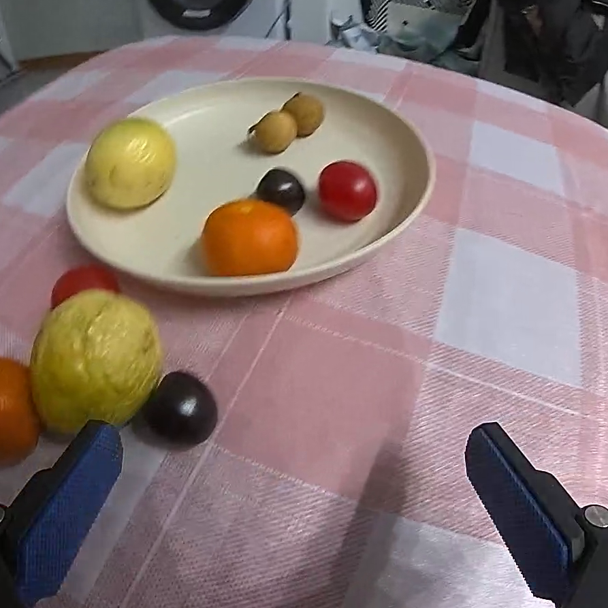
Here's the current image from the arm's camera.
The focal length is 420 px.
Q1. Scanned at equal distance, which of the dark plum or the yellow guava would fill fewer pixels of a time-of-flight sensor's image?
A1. the dark plum

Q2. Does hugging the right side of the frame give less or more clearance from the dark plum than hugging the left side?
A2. more

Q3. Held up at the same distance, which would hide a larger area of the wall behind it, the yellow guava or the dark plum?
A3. the yellow guava

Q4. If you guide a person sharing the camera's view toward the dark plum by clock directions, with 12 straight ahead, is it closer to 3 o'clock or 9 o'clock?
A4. 9 o'clock

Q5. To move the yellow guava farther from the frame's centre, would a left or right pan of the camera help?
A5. right

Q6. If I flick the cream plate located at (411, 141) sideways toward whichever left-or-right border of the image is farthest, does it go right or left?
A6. left

